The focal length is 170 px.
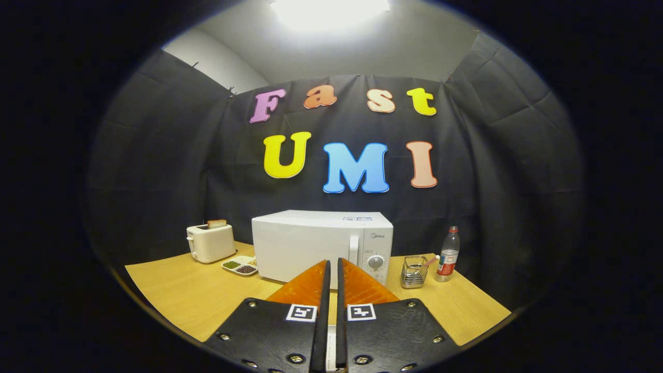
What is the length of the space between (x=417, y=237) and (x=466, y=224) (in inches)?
11.77

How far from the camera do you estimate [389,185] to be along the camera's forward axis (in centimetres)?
82.8

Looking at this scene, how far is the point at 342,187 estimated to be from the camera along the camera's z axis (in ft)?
2.82

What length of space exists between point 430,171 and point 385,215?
36.6 centimetres

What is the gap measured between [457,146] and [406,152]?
33.0cm

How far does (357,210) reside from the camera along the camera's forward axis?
837 mm

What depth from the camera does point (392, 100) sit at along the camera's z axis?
90.1 cm

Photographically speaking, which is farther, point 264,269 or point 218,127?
point 218,127

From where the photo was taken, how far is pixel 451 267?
37.8 centimetres

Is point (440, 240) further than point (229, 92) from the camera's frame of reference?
No

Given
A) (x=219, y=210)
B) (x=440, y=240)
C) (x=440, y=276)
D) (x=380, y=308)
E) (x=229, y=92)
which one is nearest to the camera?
(x=380, y=308)

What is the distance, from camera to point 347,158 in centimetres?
87.2

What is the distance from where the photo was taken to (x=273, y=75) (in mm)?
1929

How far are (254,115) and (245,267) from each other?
3.623 feet

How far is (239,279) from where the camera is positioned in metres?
0.42

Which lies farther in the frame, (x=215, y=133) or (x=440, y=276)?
(x=215, y=133)

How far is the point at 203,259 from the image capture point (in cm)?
45.5

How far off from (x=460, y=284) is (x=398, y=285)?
8.26 inches

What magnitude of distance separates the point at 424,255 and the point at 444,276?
30.4 centimetres

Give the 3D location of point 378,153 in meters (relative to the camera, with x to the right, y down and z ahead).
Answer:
(0.224, -0.243, 0.856)

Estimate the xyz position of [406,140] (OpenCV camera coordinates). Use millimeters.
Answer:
(394, -338, 852)

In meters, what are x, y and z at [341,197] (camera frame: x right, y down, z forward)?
(0.023, 0.026, 0.856)

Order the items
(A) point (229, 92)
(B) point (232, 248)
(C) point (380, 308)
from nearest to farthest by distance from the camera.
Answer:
(C) point (380, 308) < (B) point (232, 248) < (A) point (229, 92)
